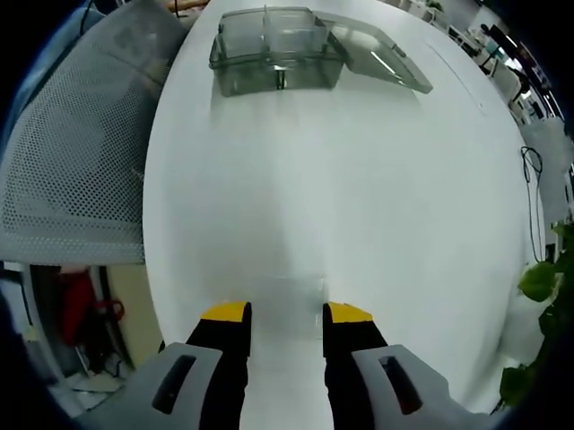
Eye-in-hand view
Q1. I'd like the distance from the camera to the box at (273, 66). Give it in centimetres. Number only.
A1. 11.5

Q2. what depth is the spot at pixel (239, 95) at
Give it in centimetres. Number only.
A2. 14.6

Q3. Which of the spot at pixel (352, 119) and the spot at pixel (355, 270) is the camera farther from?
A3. spot at pixel (352, 119)

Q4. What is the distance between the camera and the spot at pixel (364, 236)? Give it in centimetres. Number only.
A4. 13.0

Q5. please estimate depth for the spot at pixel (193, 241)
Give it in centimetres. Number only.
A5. 12.5

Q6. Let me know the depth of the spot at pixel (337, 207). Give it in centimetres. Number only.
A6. 13.3

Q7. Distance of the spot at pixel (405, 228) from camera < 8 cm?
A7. No.

